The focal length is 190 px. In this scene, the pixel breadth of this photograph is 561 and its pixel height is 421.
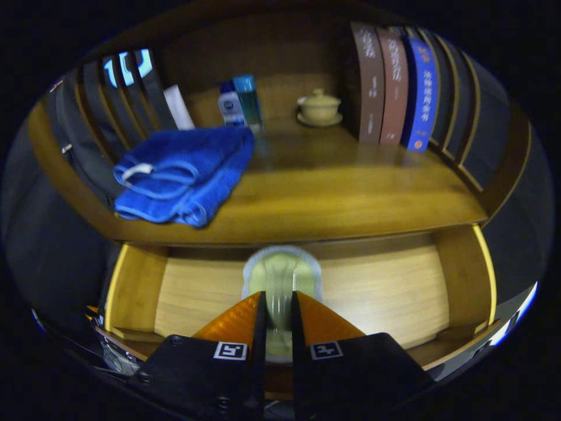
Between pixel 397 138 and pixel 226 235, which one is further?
pixel 397 138

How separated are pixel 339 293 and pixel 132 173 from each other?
0.345 m

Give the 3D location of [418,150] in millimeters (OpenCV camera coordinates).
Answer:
(236, -121, 249)

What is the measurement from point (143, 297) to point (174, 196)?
209 millimetres

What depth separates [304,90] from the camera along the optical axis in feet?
1.096

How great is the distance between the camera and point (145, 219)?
218 mm

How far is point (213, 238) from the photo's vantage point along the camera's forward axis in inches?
7.43

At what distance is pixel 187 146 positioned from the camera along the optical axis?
21.6 centimetres

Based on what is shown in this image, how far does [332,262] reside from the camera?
27.2 centimetres

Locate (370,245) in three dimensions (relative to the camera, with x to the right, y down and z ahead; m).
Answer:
(0.146, 0.064, 0.279)

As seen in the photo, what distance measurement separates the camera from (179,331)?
21.8cm

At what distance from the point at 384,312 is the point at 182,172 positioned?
1.121 feet

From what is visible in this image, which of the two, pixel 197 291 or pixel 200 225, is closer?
pixel 200 225

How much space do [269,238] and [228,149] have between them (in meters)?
0.144

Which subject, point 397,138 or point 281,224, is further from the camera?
point 397,138

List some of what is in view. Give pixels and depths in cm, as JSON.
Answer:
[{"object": "folded blue towel", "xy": [182, 172], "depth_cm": 19.7}, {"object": "saucer", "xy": [328, 123], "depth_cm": 31.3}, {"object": "open drawer", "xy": [193, 292], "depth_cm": 26.5}, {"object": "countertop", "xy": [345, 199], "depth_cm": 20.2}]

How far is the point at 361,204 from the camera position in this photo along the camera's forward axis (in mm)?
193

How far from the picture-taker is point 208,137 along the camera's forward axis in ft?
0.762
